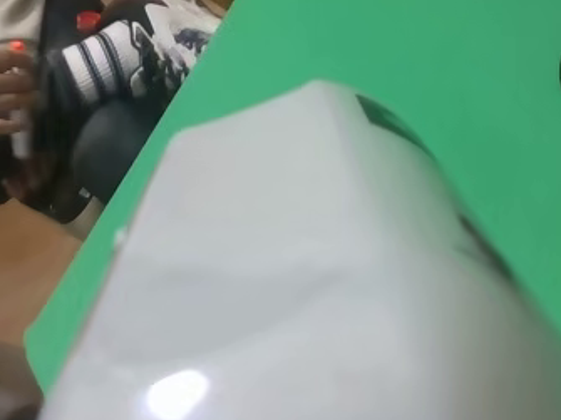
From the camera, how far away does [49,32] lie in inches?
44.31

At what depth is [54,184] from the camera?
122.3cm

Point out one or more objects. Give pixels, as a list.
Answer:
- bottle (322,355)

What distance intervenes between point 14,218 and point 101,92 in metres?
1.573

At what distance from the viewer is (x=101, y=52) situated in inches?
43.77

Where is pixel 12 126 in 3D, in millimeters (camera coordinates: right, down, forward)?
(-237, -74, 906)

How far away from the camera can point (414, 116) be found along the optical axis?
1.774ft

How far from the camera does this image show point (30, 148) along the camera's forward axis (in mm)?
1176

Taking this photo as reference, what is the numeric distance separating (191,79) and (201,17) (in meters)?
0.439

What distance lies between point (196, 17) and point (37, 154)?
0.801 feet

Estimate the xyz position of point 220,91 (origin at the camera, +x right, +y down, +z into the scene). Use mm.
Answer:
(-42, -82, 701)

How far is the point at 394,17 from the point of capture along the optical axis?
591 mm

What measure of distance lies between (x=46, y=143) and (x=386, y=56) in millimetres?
679

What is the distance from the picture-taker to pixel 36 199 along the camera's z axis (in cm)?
124.3

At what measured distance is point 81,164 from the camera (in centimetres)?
117.4
